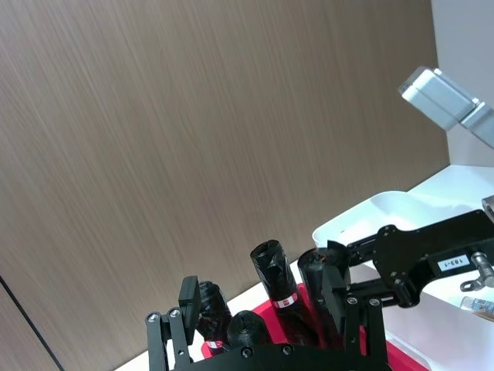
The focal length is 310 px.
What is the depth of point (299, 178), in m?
0.634
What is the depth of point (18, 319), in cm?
44.0
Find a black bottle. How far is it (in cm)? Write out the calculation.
Position in the image: (268, 256)
Edges: (271, 302), (298, 290)
Span in the image = sqrt((298 - 271)**2 + (302 - 290)**2) = 30 px
Physical span ~ 3.8 cm
Distance from the camera = focal length * physical span / span in the image = 310 * 3.8 / 30 = 39.3 cm
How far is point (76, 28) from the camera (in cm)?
43.7
